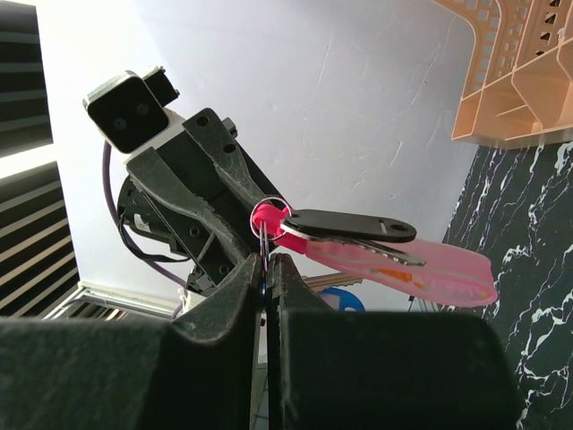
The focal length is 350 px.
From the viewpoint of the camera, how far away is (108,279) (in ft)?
3.394

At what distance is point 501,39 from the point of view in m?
0.466

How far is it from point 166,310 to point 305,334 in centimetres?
109.6

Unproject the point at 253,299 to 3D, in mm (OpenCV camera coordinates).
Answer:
(-10, 24, 103)

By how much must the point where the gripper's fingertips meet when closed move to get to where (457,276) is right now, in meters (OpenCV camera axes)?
(0.084, 0.009, 0.007)

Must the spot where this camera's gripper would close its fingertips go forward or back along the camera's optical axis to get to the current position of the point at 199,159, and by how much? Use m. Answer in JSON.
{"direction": "forward", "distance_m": 0.081}

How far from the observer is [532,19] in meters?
0.388

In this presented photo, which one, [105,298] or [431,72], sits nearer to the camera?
[431,72]

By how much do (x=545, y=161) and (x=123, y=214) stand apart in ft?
1.662

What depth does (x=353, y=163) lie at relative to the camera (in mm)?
761

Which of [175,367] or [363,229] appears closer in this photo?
[175,367]

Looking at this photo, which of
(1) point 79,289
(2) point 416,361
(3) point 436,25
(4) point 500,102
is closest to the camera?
(2) point 416,361

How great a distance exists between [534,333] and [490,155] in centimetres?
33.1

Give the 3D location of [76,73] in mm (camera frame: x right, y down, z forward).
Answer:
(-473, -326, 782)

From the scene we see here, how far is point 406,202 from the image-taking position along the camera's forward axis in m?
0.777

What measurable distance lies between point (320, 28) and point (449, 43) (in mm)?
240

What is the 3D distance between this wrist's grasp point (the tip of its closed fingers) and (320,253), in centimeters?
2.5

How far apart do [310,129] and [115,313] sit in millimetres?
826

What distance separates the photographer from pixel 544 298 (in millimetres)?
401

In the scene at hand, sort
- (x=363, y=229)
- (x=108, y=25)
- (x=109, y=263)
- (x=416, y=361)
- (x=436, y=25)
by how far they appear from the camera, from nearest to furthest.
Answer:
(x=416, y=361), (x=363, y=229), (x=436, y=25), (x=108, y=25), (x=109, y=263)

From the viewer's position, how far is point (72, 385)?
29 millimetres

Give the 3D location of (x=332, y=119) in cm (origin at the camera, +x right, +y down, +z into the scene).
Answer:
(9.4, -20.4, 73.0)

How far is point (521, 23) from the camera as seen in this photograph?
464mm

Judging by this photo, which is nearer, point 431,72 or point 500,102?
point 500,102

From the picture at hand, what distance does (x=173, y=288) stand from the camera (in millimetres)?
1007

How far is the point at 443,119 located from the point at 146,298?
36.06 inches

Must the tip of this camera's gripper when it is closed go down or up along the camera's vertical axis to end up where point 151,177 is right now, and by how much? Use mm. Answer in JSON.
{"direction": "up", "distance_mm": 41}
